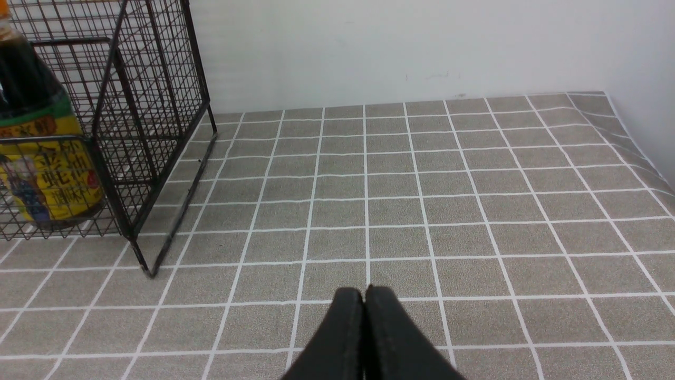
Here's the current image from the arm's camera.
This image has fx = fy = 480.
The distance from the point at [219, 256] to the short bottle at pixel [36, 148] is 13.9 cm.
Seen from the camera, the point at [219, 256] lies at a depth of 36.6 cm.
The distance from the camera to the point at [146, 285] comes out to 34.6 cm.
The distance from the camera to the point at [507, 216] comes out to 38.0 cm.
